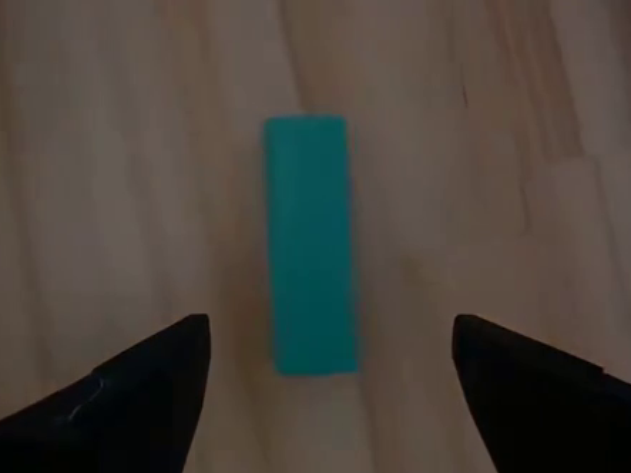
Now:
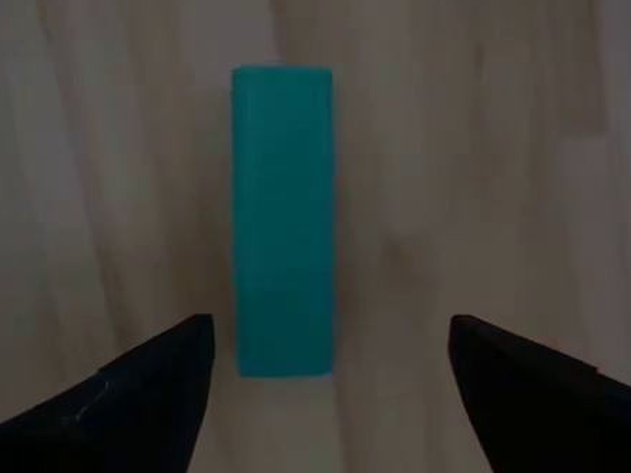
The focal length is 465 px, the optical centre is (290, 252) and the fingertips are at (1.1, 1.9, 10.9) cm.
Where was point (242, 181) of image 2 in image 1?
[275, 211]
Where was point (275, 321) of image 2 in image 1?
[303, 325]
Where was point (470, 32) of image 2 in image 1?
[457, 81]
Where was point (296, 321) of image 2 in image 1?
[322, 324]
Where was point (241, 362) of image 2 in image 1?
[275, 362]
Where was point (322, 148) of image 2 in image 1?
[340, 180]
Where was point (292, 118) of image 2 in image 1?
[315, 157]
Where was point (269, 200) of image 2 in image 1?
[297, 225]
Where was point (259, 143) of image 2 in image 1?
[288, 179]
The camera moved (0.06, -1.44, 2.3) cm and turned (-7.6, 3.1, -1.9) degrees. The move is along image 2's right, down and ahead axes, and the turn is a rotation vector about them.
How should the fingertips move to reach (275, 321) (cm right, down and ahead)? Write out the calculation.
Match in image 1: (303, 325)
Lens distortion: small
With the camera's turn undone = (303, 325) rotated by (7.6, -3.1, 1.9) degrees = (276, 263)
Parallax in y = 263 - 321 = -58 px
Pixels from centre = 263 - 252 = 11 px
Depth = (focal length * move down - pixels from centre * move ahead) / parallax = (465 * (-1.44) - 11 * 2.3) / (-58) = (-669.6 - 25.3) / (-58) = -694.9 / (-58) = 12.0 cm
Right of the camera = (x - centre x) * depth / focal length = (275 - 290) * 12.0 / 465 = -0.4 cm
Down from the camera = (y - centre y) * depth / focal length = (321 - 252) * 12.0 / 465 = 1.8 cm
Offset = (right, down, depth) - fingertips = (-0.4, 1.8, 12.0) - (1.1, 1.9, 10.9) = (-1.5, -0.1, 1.1) cm
If I closed now, would that point be between the fingertips? maybe
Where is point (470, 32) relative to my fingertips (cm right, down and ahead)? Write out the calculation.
Match in image 1: (457, 81)
Lens distortion: small
With the camera's turn undone = (457, 81) rotated by (7.6, -3.1, 1.9) degrees = (445, 17)
Parallax in x = 445 - 470 = -25 px
Pixels from centre = 445 - 290 = 155 px
Depth = (focal length * move right - pixels from centre * move ahead) / parallax = (465 * 0.06 - 155 * 2.3) / (-25) = (27.9 - 356.5) / (-25) = -328.6 / (-25) = 13.1 cm
Right of the camera = (x - centre x) * depth / focal length = (470 - 290) * 13.1 / 465 = 5.1 cm
Down from the camera = (y - centre y) * depth / focal length = (32 - 252) * 13.1 / 465 = -6.2 cm
Offset = (right, down, depth) - fingertips = (5.1, -6.2, 13.1) - (1.1, 1.9, 10.9) = (4.0, -8.1, 2.2) cm
If I closed now, would that point be between the fingertips? no
